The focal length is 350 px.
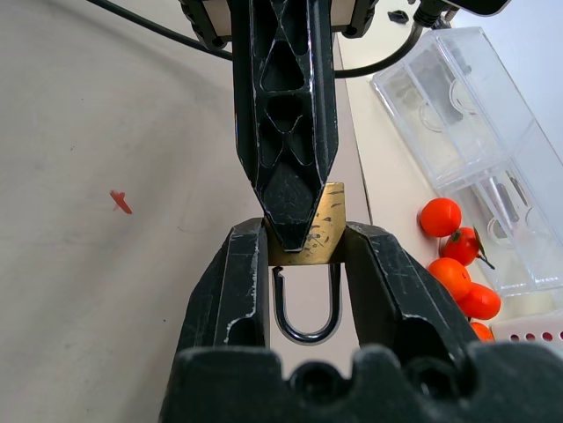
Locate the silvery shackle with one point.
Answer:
(305,309)

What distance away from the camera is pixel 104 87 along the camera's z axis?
8.20 inches

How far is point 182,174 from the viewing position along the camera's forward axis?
0.220 metres

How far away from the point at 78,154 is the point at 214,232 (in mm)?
86

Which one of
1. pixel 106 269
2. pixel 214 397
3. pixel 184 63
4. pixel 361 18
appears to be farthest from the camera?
pixel 184 63

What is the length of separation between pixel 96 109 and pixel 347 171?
8.32 inches

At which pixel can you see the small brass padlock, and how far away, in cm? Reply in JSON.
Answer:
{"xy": [327, 230], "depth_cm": 10.3}

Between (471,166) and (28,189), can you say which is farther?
(471,166)

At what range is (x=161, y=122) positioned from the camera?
0.734 ft

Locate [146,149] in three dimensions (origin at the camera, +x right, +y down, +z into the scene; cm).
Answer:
(-8.0, -3.8, 21.1)

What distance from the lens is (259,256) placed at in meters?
0.080

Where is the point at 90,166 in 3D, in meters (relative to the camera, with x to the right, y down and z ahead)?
(-0.102, -0.024, 0.187)

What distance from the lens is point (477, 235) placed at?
1.169ft

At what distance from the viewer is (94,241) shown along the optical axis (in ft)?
0.574

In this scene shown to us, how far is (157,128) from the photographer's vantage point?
221 mm

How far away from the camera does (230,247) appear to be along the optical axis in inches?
3.34

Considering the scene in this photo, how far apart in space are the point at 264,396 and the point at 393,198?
329mm

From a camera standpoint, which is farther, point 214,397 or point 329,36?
point 329,36

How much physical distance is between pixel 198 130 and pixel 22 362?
0.526 feet
